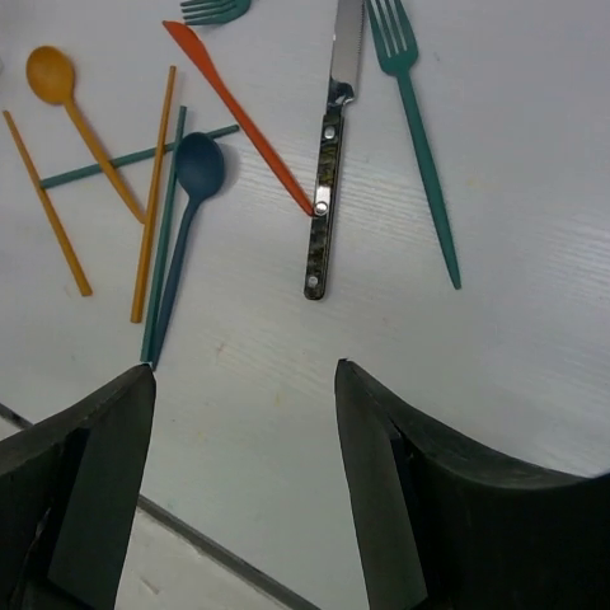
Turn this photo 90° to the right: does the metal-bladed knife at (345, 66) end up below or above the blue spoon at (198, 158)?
below
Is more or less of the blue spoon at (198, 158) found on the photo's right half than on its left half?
less
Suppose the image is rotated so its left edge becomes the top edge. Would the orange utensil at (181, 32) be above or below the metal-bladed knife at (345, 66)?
above
